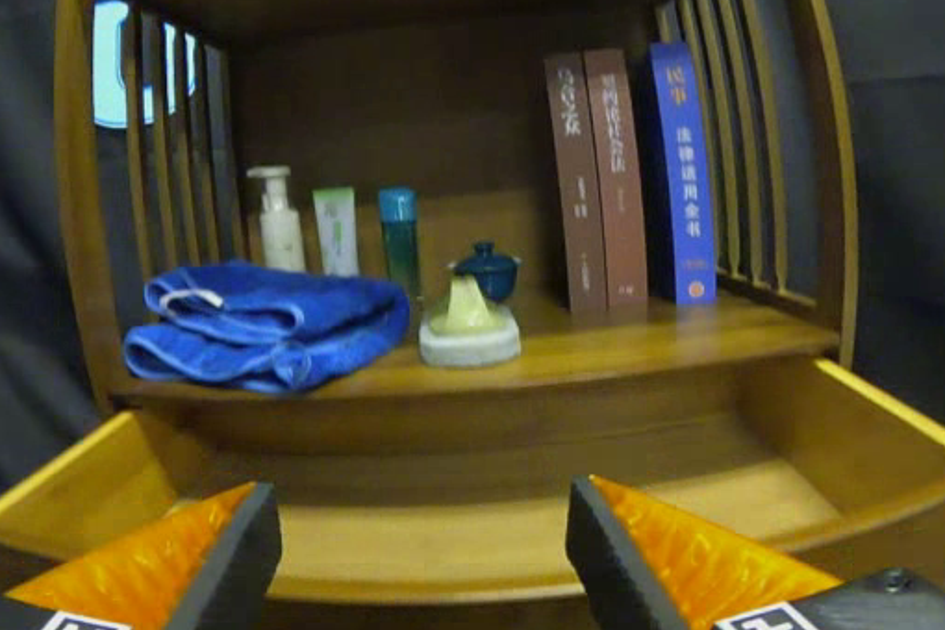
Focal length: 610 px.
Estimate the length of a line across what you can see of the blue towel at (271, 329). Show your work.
Actual size ~ 18.0 cm
Endpoints: (163, 317), (396, 344)
Apparent size = sqrt((396 - 163)**2 + (344 - 317)**2) = 235 px
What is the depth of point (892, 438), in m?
0.248
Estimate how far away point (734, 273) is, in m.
0.529
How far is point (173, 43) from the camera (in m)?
0.546
